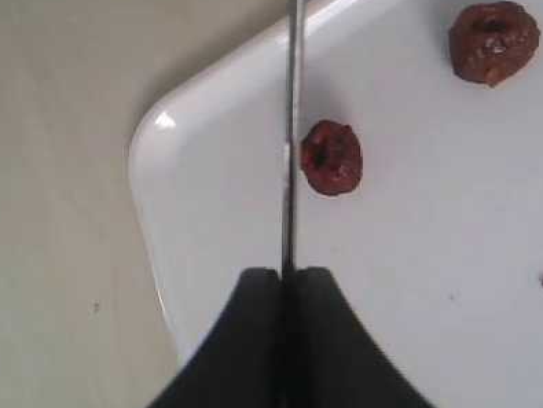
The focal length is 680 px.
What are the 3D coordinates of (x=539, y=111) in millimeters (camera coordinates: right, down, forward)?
(92, -31, 229)

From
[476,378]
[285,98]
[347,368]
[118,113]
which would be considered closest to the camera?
[347,368]

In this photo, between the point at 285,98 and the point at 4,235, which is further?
the point at 4,235

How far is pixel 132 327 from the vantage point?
0.289 meters

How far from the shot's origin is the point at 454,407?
0.222m

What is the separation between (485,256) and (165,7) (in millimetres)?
195

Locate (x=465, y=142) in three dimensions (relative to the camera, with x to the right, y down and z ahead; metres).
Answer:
(0.069, -0.022, 0.238)

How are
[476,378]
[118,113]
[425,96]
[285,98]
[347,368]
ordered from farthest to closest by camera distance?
[118,113] → [285,98] → [425,96] → [476,378] → [347,368]

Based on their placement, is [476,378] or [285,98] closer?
[476,378]

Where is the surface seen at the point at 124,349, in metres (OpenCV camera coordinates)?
(-0.060, 0.059, 0.288)

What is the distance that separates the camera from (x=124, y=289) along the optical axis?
0.970 ft

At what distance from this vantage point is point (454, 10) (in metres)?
0.251

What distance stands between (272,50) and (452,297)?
12.3 centimetres

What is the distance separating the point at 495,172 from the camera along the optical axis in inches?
9.11

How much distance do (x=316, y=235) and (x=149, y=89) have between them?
117mm

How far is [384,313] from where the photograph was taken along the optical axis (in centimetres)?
23.9

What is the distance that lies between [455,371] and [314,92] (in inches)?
4.59

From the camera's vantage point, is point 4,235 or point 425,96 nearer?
point 425,96

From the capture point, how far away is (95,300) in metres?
0.301

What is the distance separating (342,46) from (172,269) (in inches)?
4.53

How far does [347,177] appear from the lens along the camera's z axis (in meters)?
0.241

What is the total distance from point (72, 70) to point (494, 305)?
235 mm

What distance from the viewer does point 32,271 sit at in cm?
32.3
